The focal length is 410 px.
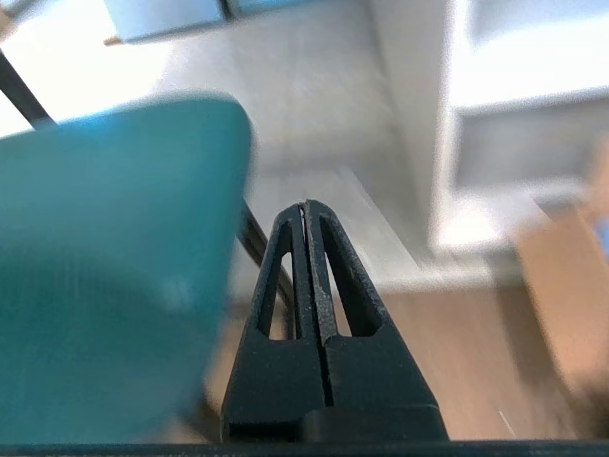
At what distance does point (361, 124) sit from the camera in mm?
1404

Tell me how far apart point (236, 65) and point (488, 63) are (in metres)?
1.44

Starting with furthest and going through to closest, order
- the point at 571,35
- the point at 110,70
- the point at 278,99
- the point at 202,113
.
the point at 110,70, the point at 278,99, the point at 571,35, the point at 202,113

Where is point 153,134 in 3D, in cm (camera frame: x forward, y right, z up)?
(39.6, -15.0, 9.3)

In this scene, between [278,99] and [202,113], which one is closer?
[202,113]

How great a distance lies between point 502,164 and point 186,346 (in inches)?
36.08

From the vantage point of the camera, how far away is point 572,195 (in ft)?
2.94

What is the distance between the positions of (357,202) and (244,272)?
1.239 ft

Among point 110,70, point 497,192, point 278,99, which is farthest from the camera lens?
point 110,70

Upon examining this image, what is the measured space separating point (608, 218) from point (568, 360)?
0.26 meters

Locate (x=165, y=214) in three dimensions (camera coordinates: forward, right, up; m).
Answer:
(0.316, -0.110, 0.012)

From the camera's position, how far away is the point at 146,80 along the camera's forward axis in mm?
1968

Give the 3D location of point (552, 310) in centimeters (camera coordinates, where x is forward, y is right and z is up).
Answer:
(72.4, 42.1, -14.0)

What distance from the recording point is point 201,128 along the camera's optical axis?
396 mm

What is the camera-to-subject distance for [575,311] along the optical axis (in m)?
0.70

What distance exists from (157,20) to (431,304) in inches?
82.88

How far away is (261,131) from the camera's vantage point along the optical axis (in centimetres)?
148.7

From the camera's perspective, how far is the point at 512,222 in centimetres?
88.3

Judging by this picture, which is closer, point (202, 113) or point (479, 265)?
point (202, 113)

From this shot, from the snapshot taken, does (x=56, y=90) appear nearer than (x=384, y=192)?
No

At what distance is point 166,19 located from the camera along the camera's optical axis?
2168mm

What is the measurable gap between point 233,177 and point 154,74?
6.262 ft

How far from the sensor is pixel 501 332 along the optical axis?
85.6cm
